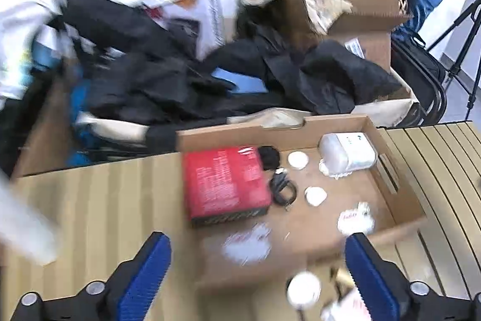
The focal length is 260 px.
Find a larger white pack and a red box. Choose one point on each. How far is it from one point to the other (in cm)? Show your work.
Larger white pack: at (347, 152), depth: about 38.2 cm
Red box: at (224, 184), depth: about 34.0 cm
Gap across the image: about 18.7 cm
Depth gap = 38.2 - 34.0 = 4.2 cm
Distance = sqrt(gap across the image^2 + depth gap^2) = sqrt(18.7^2 + 4.2^2) = 19.2 cm
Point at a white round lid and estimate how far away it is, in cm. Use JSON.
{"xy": [303, 289], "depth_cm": 28.4}
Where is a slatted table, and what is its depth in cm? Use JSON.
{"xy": [98, 200], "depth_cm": 34.9}
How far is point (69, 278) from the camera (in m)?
0.269
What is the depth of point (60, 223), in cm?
31.5
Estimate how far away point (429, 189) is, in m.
0.411
